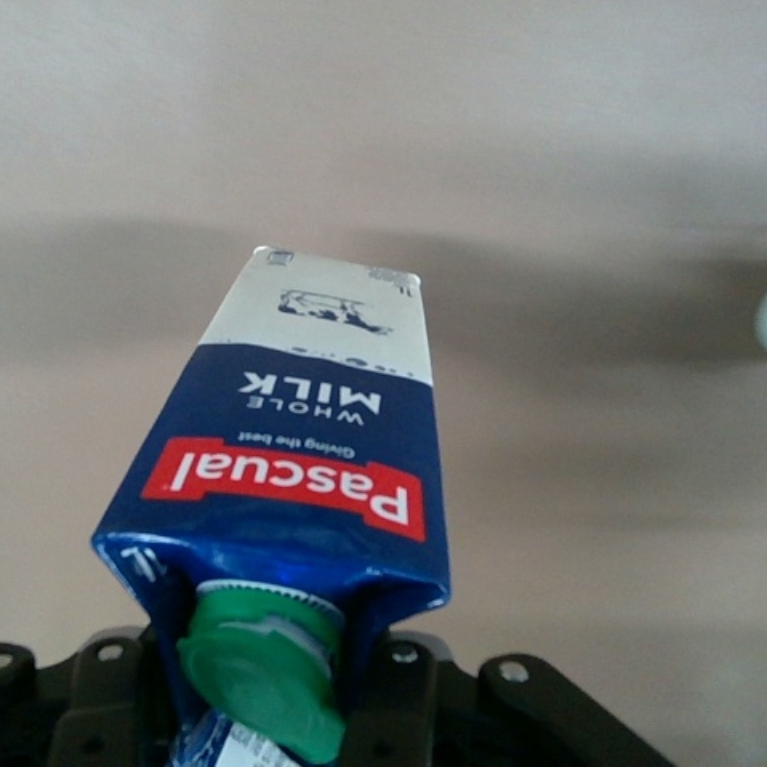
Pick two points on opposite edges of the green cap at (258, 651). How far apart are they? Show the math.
Physical size ≈ 2.9 cm
Endpoints: (194, 616), (334, 692)
Size in the image = √((334 − 194)² + (692 − 616)²) = 159 px
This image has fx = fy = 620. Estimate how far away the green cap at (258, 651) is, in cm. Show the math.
Depth = focal length × physical size / size in the image = 620 × 2.9 / 159 = 11.3 cm
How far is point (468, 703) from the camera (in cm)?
10.9
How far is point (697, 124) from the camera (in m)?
0.41
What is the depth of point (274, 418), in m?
0.14
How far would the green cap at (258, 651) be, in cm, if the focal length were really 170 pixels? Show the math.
Depth = focal length × physical size / size in the image = 170 × 2.9 / 159 = 3.1 cm
